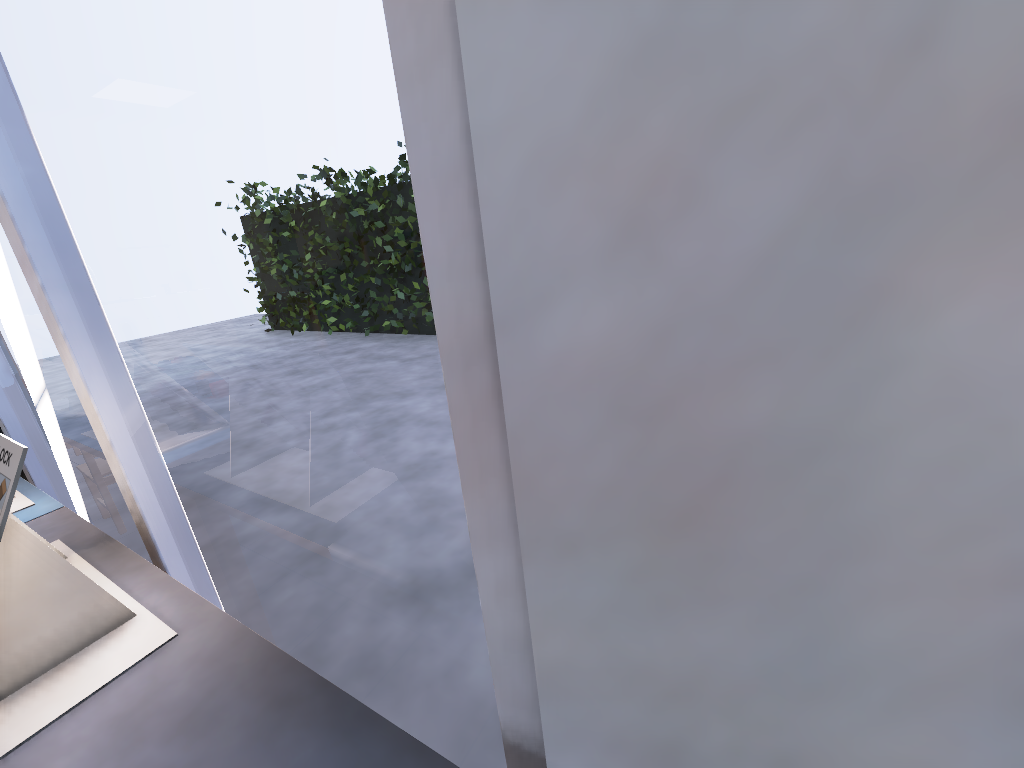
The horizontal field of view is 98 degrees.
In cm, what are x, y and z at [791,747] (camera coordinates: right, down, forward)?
(13.5, 17.6, 21.5)

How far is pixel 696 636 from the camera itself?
223mm

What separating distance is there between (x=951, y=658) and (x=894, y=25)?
214 mm

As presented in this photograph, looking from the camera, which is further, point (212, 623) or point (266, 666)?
point (212, 623)

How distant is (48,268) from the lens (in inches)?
24.77

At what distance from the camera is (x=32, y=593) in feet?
1.55

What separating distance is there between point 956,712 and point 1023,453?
0.11 metres

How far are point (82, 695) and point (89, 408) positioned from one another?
433 millimetres

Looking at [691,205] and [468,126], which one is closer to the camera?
[691,205]

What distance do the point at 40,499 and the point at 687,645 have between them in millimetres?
1221

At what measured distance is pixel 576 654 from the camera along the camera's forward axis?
0.895 feet

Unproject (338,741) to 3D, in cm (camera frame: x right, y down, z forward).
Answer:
(-15.1, 31.1, 38.8)

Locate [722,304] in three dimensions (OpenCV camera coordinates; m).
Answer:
(0.079, -0.030, 0.167)

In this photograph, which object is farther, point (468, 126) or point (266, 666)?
point (266, 666)

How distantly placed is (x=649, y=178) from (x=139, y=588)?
0.79 m

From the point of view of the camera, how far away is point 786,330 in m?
0.16

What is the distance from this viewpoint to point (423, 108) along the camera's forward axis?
8.95 inches

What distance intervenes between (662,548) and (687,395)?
0.08 meters

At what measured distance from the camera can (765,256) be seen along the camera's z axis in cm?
15.5

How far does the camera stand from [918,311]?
0.456 feet

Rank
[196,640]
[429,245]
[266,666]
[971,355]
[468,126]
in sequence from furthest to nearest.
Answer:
[196,640] > [266,666] > [429,245] > [468,126] > [971,355]

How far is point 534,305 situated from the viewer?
20.8 cm

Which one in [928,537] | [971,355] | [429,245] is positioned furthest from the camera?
[429,245]
